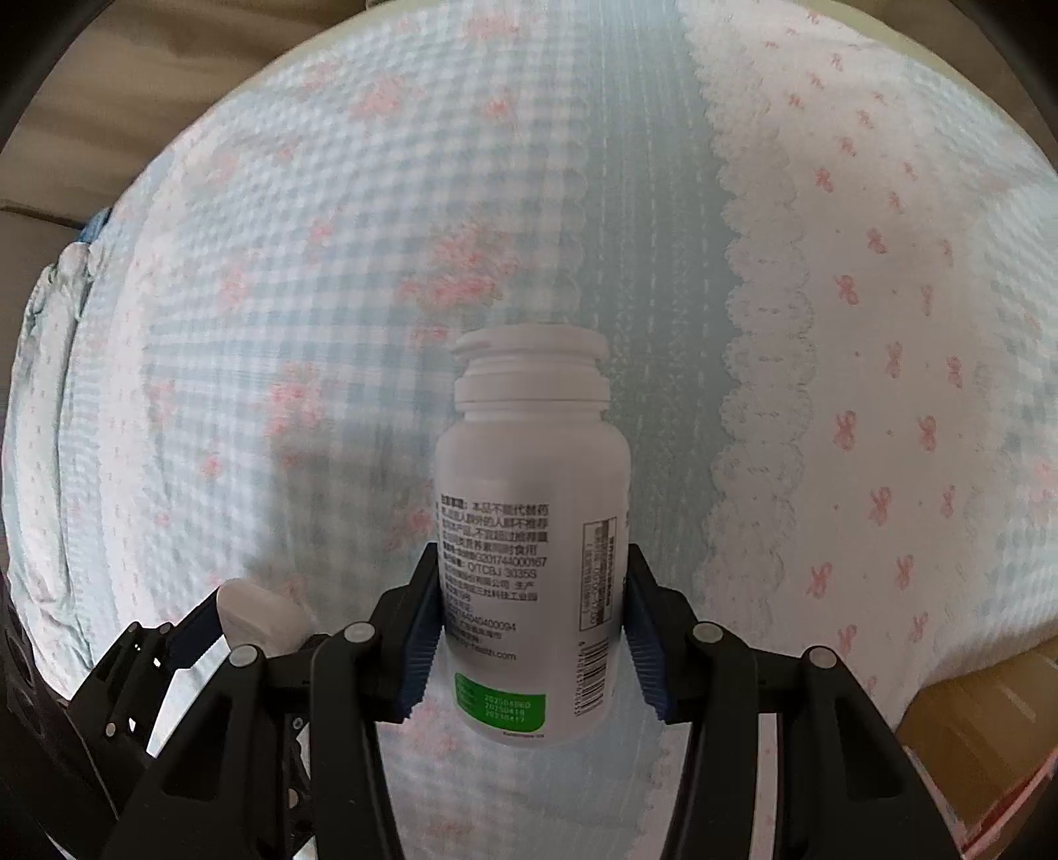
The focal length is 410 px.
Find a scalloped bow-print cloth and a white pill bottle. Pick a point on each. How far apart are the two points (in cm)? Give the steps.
Scalloped bow-print cloth: at (806, 243), depth ≈ 11.8 cm
White pill bottle: at (530, 475), depth ≈ 7.8 cm
Difference in the image plane ≈ 14.2 cm
Depth difference = 11.8 - 7.8 = 4.0 cm
Straight-line distance = √(difference in the image plane² + depth difference²) = √(14.2² + 4.0²) = 14.8 cm
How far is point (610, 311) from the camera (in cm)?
13.9
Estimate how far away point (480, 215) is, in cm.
15.1
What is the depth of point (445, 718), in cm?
15.7
